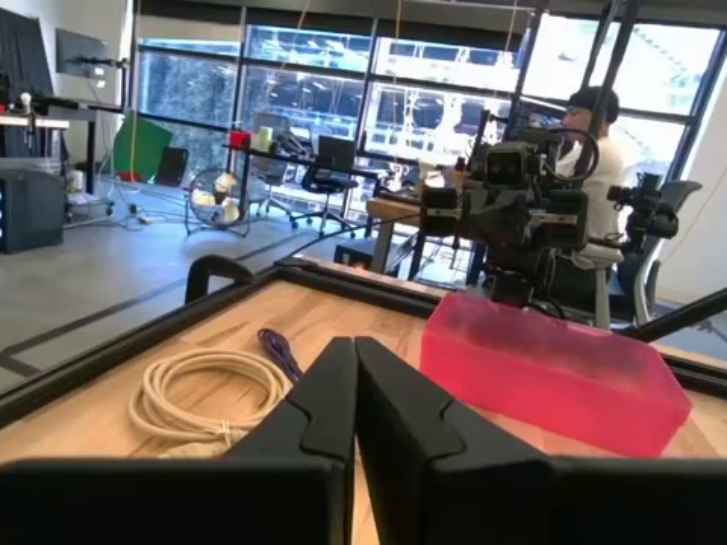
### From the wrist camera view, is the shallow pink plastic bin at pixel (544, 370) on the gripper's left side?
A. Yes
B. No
B

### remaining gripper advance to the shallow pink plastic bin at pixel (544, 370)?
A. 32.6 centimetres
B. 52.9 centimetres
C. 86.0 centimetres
A

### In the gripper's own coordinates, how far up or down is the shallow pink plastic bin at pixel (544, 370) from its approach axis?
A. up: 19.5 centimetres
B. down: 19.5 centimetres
B

